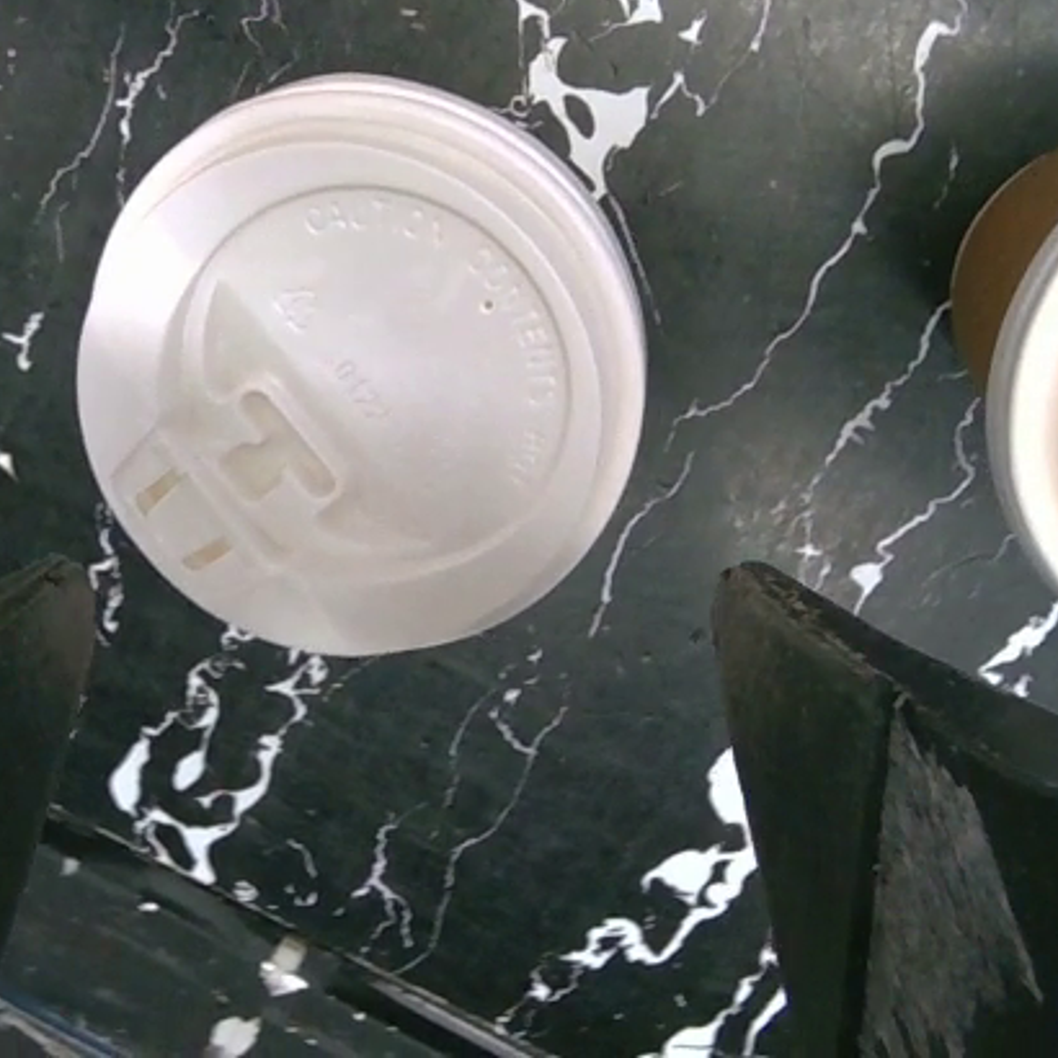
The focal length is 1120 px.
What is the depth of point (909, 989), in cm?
8.9
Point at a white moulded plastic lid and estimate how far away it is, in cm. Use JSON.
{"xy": [442, 259], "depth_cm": 15.5}
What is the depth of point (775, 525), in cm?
26.6
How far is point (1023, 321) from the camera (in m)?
0.16
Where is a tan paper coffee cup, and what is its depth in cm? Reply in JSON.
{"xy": [365, 362], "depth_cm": 16.2}
